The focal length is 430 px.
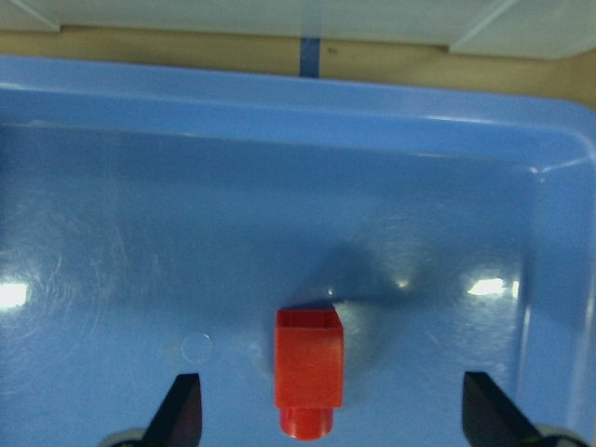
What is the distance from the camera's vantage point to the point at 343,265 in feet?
0.738

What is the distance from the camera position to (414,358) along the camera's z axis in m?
0.230

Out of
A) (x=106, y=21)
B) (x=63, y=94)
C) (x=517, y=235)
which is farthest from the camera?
(x=517, y=235)

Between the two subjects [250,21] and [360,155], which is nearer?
[250,21]

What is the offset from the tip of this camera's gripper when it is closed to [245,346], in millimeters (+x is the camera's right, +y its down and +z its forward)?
(-41, 7, 65)

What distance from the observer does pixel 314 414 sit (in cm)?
20.3

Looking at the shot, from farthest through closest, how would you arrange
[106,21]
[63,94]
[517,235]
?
[517,235] → [106,21] → [63,94]

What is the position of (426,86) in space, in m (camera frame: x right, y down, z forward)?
(0.064, -0.070, 0.221)

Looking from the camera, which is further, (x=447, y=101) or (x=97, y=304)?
(x=97, y=304)

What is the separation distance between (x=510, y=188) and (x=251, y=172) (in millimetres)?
136

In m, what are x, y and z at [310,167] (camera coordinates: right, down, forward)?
(0.004, -0.029, 0.221)

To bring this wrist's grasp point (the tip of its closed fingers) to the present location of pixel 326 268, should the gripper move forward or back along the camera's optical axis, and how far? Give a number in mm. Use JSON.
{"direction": "forward", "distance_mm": 64}

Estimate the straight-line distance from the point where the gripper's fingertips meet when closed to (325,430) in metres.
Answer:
0.061

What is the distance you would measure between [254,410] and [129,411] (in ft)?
0.213

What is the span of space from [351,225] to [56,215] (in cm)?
15.0

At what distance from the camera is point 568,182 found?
21.3cm

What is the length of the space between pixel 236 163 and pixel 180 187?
3.1cm

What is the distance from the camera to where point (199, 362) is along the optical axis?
225 millimetres

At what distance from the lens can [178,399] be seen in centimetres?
12.7

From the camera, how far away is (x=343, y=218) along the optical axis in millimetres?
224

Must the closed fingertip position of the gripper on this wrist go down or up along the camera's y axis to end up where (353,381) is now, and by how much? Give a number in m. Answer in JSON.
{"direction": "down", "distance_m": 0.026}

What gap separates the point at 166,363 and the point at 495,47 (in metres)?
0.228

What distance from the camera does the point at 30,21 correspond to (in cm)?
19.4

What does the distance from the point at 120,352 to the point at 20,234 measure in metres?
0.078

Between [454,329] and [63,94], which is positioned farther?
[454,329]

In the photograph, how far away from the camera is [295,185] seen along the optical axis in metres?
0.221

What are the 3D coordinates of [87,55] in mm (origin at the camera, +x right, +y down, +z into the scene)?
(-105, -82, 211)
